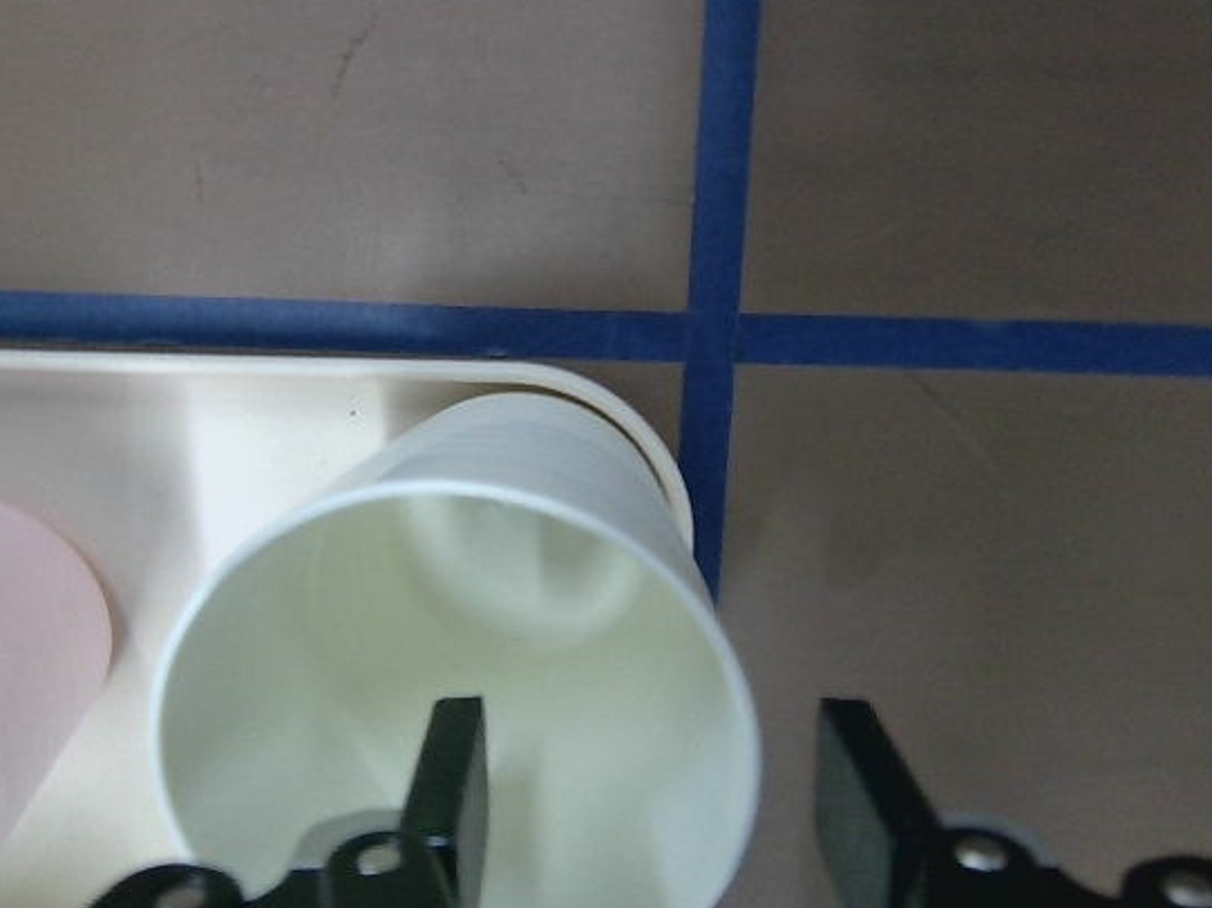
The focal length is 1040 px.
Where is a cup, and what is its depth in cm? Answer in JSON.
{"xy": [502, 557], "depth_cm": 21.1}
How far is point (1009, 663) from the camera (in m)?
0.214
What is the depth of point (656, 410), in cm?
20.4
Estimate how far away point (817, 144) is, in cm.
19.0
